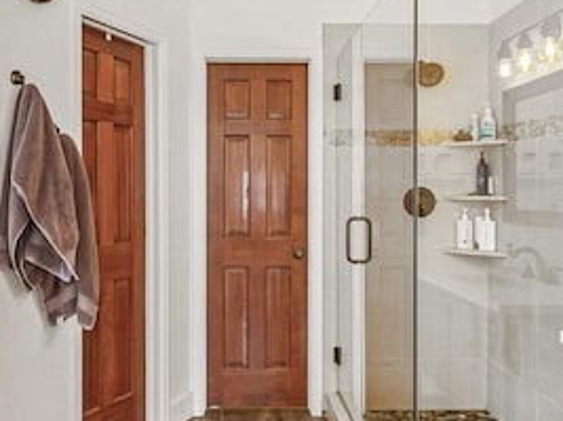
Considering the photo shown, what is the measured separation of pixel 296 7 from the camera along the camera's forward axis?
362cm

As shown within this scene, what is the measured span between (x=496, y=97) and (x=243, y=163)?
1496 millimetres

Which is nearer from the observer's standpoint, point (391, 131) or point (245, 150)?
point (391, 131)

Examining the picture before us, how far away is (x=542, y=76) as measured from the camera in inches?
100

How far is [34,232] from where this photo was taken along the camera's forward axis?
2.39 m

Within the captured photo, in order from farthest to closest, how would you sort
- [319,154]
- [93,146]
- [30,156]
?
[319,154], [93,146], [30,156]

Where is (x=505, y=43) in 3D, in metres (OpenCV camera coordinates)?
(0.94, -0.71, 2.78)

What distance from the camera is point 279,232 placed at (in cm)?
371

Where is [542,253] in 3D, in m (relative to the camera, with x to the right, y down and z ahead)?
(1.01, 0.16, 2.60)

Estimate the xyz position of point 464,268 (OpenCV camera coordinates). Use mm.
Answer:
(755, 236, 2770)

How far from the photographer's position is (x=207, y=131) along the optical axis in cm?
364

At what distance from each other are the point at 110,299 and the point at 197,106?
117cm

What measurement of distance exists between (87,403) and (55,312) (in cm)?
66

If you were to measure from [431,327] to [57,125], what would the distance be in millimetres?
1753

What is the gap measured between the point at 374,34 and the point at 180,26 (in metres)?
1.14

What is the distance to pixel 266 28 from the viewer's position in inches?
142

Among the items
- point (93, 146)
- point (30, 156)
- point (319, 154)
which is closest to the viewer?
point (30, 156)

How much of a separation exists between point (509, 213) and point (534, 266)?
0.23 meters

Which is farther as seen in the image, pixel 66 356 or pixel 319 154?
pixel 319 154

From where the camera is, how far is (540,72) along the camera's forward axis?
256cm

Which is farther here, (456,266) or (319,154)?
(319,154)

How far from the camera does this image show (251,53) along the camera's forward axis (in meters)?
3.60

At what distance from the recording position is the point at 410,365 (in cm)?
270
